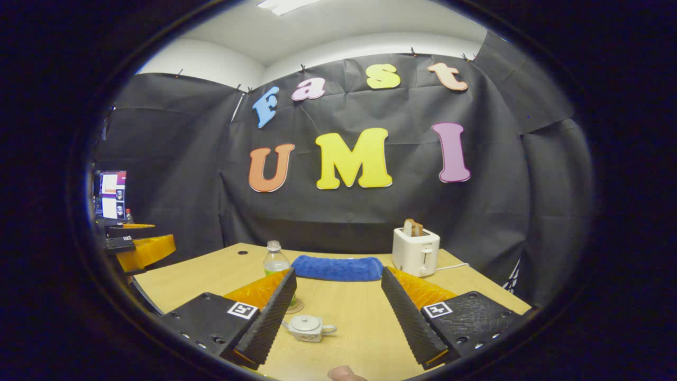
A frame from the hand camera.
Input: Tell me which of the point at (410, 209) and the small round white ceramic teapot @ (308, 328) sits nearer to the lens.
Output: small round white ceramic teapot @ (308, 328)
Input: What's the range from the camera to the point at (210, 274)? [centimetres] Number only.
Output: 49.0
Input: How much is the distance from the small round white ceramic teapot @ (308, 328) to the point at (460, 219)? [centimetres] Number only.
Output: 70.2
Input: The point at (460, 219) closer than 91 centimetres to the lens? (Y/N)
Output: Y
